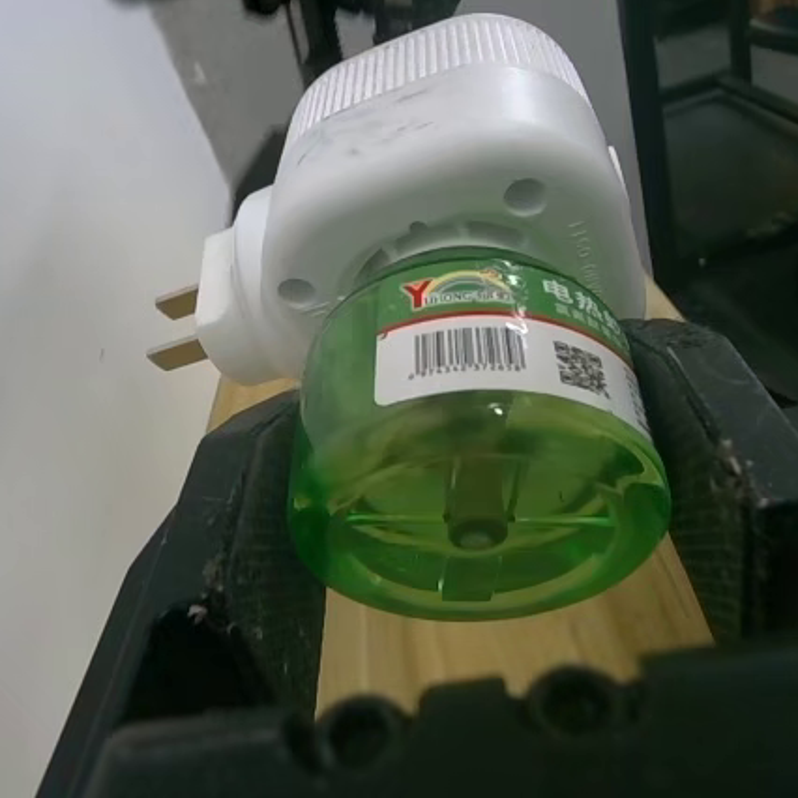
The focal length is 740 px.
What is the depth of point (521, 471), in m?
0.076
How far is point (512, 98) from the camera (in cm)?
9.2
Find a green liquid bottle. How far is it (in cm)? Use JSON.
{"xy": [480, 480], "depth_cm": 7.6}
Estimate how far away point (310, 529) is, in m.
0.079
